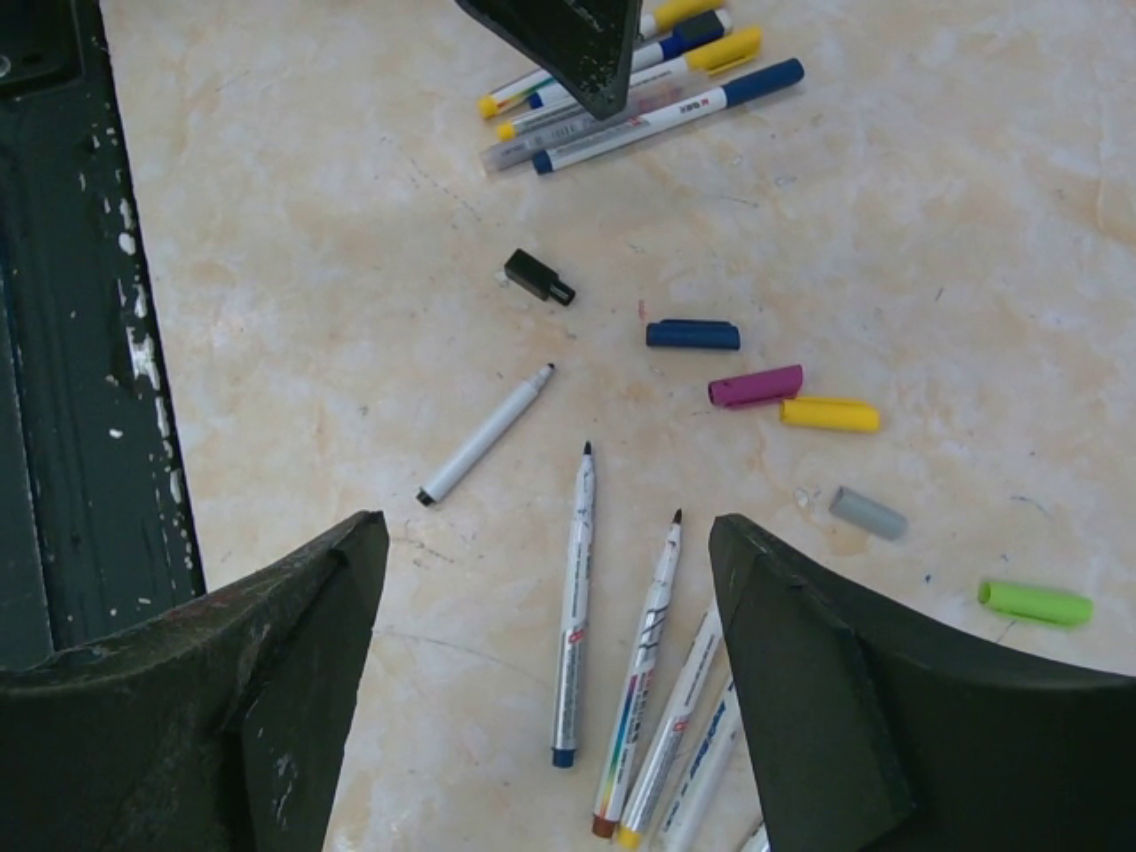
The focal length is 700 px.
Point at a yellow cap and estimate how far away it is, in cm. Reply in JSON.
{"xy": [723, 54], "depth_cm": 34.3}
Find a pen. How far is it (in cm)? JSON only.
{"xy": [510, 409], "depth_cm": 31.1}
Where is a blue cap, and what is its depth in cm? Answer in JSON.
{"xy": [671, 332], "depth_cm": 31.4}
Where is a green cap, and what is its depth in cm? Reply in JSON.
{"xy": [1051, 607], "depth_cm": 28.8}
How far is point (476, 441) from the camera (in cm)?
30.9
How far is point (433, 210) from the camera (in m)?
0.339
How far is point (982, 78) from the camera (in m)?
0.349
